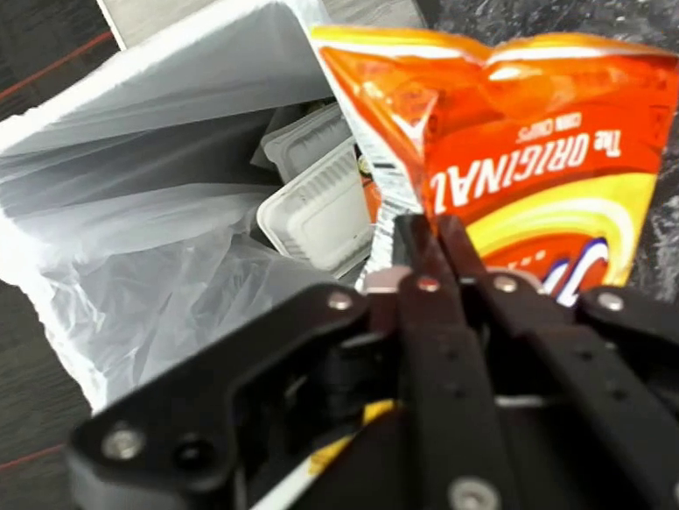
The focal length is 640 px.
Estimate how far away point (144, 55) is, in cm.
53.0
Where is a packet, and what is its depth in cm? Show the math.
Location: (511, 134)
Endpoints: (353, 132), (654, 183)
Size in pixels = √((654 − 353)² + (183 − 132)²) = 305 px
Real size ≈ 8.9 cm
Depth = focal length × real size ÷ size in pixels = 640 × 8.9 ÷ 305 = 18.7 cm
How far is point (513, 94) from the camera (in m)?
0.167
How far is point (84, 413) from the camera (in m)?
1.579
